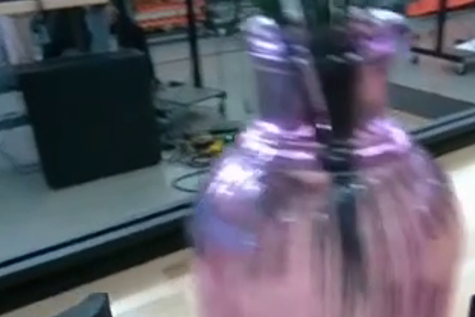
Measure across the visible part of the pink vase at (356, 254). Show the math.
Real size ≈ 5.6 cm
Edge pixels: (197, 254), (460, 254)
Size in the image = 460 - 197 = 263 px
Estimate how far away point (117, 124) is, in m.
2.404
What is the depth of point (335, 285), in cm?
9.5
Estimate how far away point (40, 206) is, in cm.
225.9
